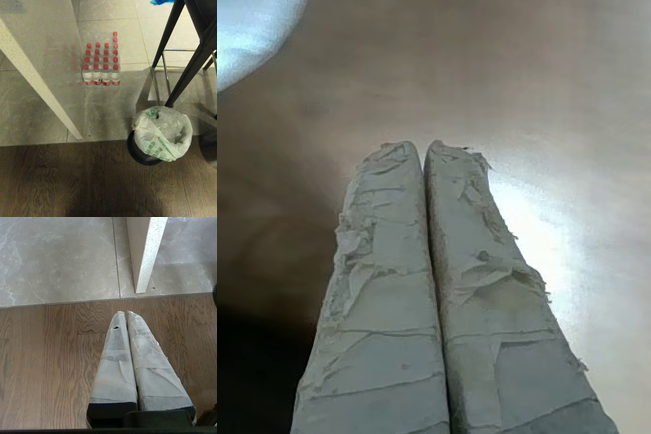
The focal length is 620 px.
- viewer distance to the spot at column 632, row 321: 67.1 centimetres.
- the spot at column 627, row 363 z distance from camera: 70.3 centimetres.
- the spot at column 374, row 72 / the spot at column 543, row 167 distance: 17.7 centimetres.
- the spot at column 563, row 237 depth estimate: 62.3 centimetres.
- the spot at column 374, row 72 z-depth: 54.1 centimetres.
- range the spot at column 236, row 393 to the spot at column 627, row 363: 41.8 centimetres.
